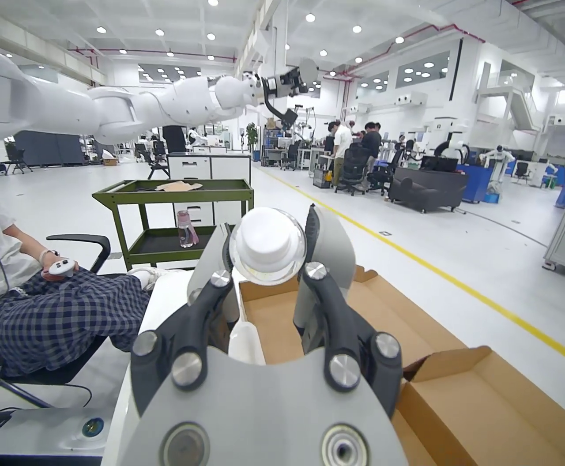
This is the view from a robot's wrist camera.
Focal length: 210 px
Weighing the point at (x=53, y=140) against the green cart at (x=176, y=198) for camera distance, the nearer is the green cart at (x=176, y=198).
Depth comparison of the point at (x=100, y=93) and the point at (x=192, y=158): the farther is the point at (x=192, y=158).
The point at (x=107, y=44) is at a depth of 17.0 feet.
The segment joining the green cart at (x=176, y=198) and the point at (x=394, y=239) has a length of 7.1 feet.
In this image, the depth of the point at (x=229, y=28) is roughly 16.0 feet.
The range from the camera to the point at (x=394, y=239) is 7.3 feet.
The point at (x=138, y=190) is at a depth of 3.7 feet.
